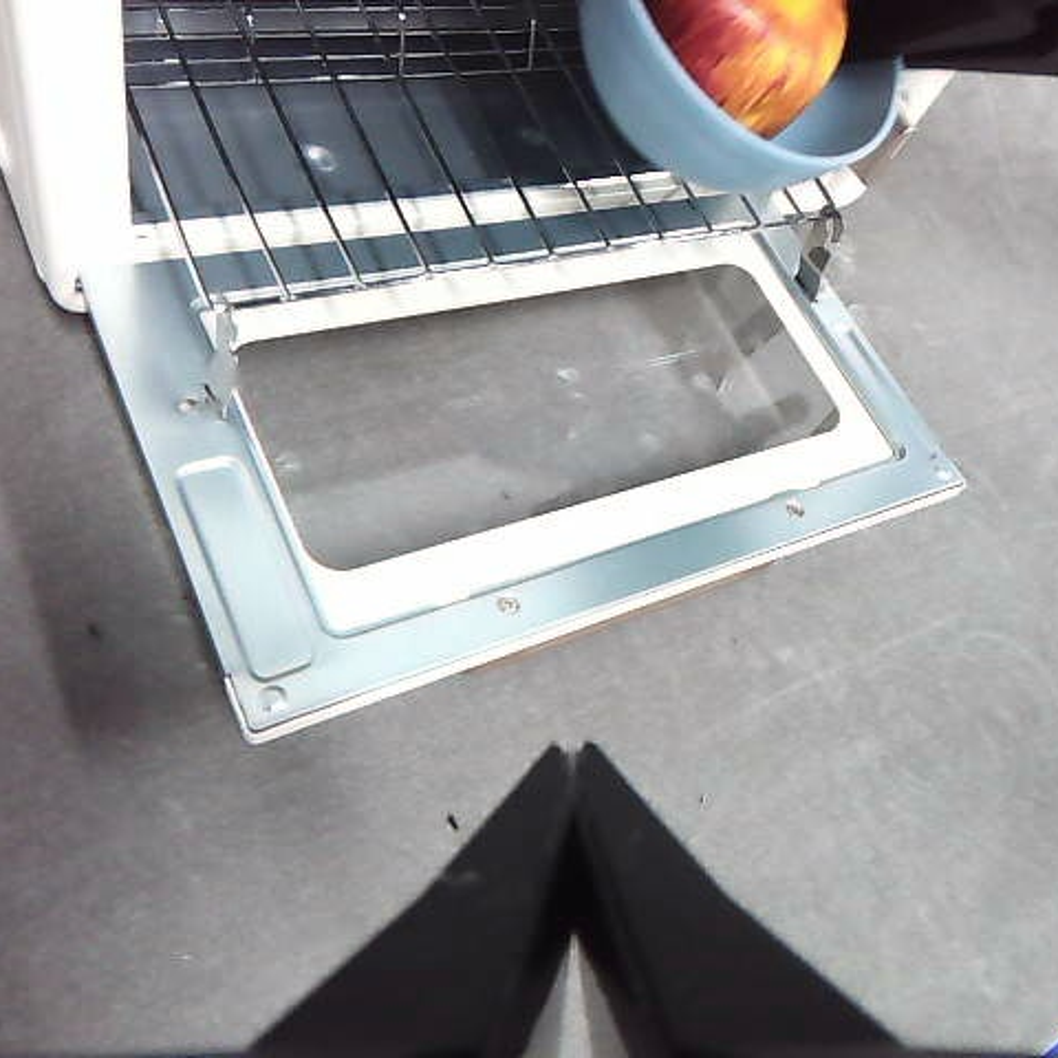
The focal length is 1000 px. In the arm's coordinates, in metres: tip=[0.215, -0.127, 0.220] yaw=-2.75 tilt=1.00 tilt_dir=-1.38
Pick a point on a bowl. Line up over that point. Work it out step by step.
Bowl: at (662, 111)
Where the gripper would land: (371, 1036)
Offset right in the image ≈ 0.052 m
Offset up in the image ≈ 0.262 m
Image right, in the arm's axes = (cos(yaw), sin(yaw)) = (cos(-2.75), sin(-2.75)) = (-0.924, -0.382)
Image up, in the arm's axes = (-sin(yaw), cos(yaw)) = (0.382, -0.924)
Move = offset right × image right + offset up × image up = 0.052 × (-0.924, -0.382) + 0.262 × (0.382, -0.924) = (0.052, -0.262) m
New position = tip + move = (0.215, -0.127) + (0.052, -0.262) = (0.267, -0.389) m
Distance to move = √(0.052² + (-0.262)²) = 0.267 m
Lined up before the move (within 0.02 m)? 0.267 ≥ 0.02, so no
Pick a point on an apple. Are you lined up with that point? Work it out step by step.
Apple: at (761, 56)
Where the gripper would land: (371, 1036)
Offset right in the image ≈ 0.080 m
Offset up in the image ≈ 0.275 m
Image right, in the arm's axes = (cos(yaw), sin(yaw)) = (cos(-2.75), sin(-2.75)) = (-0.924, -0.382)
Image up, in the arm's axes = (-sin(yaw), cos(yaw)) = (0.382, -0.924)
Move = offset right × image right + offset up × image up = 0.080 × (-0.924, -0.382) + 0.275 × (0.382, -0.924) = (0.031, -0.285) m
New position = tip + move = (0.215, -0.127) + (0.031, -0.285) = (0.246, -0.412) m
Distance to move = √(0.031² + (-0.285)²) = 0.287 m
Lined up (within 0.02 m)? 0.287 ≥ 0.02, so no
